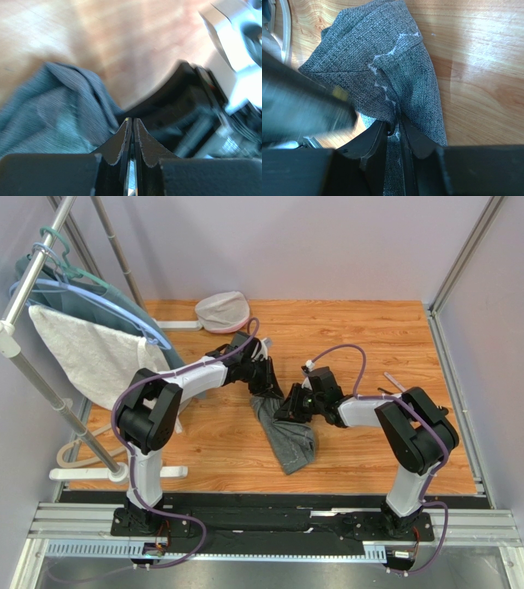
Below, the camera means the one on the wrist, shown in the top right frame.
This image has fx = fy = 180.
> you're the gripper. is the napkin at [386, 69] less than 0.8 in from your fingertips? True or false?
False.
